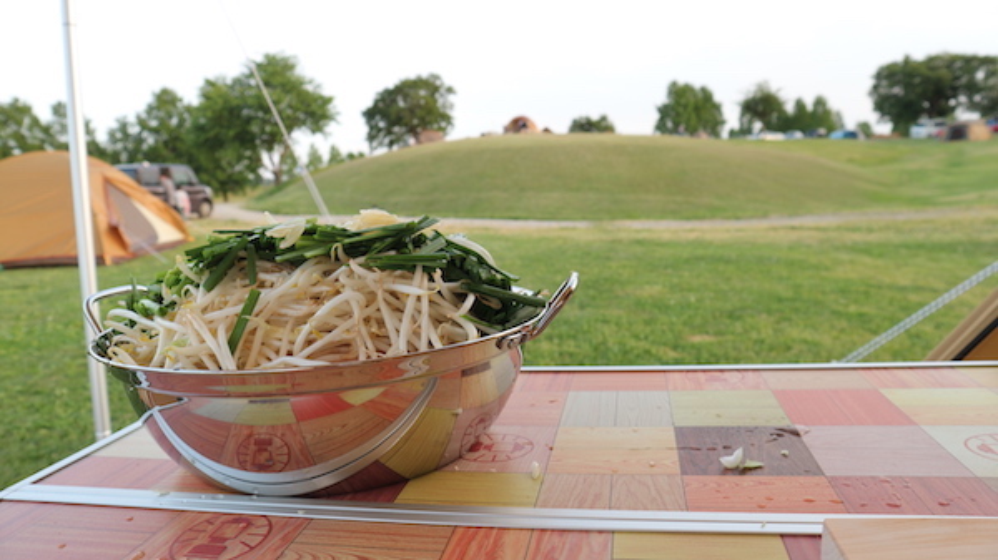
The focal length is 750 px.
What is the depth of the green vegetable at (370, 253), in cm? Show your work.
Edge pixels: (149, 287), (545, 303)
Physical size ≈ 37.4 cm
Size in the image = √((545 − 149)² + (303 − 287)²) = 396 px
Depth = focal length × physical size / size in the image = 750 × 37.4 / 396 = 70.8 cm
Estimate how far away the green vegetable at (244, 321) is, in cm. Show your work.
Edge pixels: (256, 289), (230, 351)
Physical size ≈ 5.8 cm
Size in the image = √((256 − 230)² + (351 − 289)²) = 67 px
Depth = focal length × physical size / size in the image = 750 × 5.8 / 67 = 64.9 cm
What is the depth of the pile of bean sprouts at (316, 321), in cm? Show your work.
Edge pixels: (105, 324), (473, 303)
Physical size ≈ 32.0 cm
Size in the image = √((473 − 105)² + (324 − 303)²) = 369 px
Depth = focal length × physical size / size in the image = 750 × 32.0 / 369 = 65.0 cm
